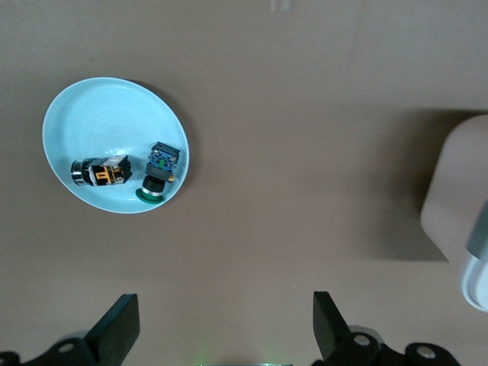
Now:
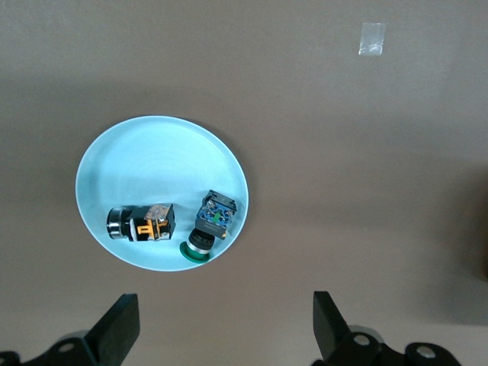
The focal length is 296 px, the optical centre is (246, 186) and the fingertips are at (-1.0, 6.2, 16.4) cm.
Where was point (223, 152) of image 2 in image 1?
[163, 108]
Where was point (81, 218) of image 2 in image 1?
[54, 171]
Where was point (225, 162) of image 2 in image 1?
[167, 117]
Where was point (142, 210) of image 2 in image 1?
[100, 160]
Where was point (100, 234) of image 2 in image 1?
[68, 182]
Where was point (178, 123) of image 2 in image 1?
[122, 84]
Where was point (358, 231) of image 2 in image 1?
[295, 175]
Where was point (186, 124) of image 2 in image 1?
[128, 84]
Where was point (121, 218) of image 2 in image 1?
[82, 167]
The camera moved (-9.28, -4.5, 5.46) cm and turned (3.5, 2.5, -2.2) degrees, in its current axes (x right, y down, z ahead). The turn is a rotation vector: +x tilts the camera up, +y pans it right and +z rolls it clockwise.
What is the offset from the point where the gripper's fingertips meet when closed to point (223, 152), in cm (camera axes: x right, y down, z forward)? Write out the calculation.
Match in image 1: (163, 108)
Lens distortion: small
With the camera's turn undone = (163, 108) rotated by (-3.5, -2.5, 2.2) degrees = (153, 123)
Disparity in x = 153 − 223 = -70 px
Pixels from centre = 153 − 246 = -93 px
Depth = (focal length × move right − pixels from centre × move ahead) ÷ disparity = (296 × (-9.28) − (-93) × 5.46) ÷ (-70) = (-2746.88 − (-507.78)) ÷ (-70) = -2239.1 ÷ (-70) = 32.0 cm
Right of the camera = (x − centre x) × depth ÷ focal length = (223 − 246) × 32.0 ÷ 296 = -2.5 cm
Down from the camera = (y − centre y) × depth ÷ focal length = (152 − 186) × 32.0 ÷ 296 = -3.7 cm
Offset = (right, down, depth) − fingertips = (-2.5, -3.7, 32.0) − (-1.0, 6.2, 16.4) = (-1.5, -9.9, 15.6) cm
If I closed now, would that point be between the fingertips? no
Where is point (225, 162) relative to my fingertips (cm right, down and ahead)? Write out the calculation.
Match in image 1: (167, 117)
Lens distortion: small
With the camera's turn undone = (167, 117) rotated by (-3.5, -2.5, 2.2) degrees = (156, 132)
Disparity in x = 156 − 225 = -69 px
Pixels from centre = 156 − 246 = -90 px
Depth = (focal length × move right − pixels from centre × move ahead) ÷ disparity = (296 × (-9.28) − (-90) × 5.46) ÷ (-69) = (-2746.88 − (-491.4)) ÷ (-69) = -2255.48 ÷ (-69) = 32.7 cm
Right of the camera = (x − centre x) × depth ÷ focal length = (225 − 246) × 32.7 ÷ 296 = -2.3 cm
Down from the camera = (y − centre y) × depth ÷ focal length = (162 − 186) × 32.7 ÷ 296 = -2.7 cm
Offset = (right, down, depth) − fingertips = (-2.3, -2.7, 32.7) − (-1.0, 6.2, 16.4) = (-1.3, -8.9, 16.3) cm
If I closed now, would that point be between the fingertips? no
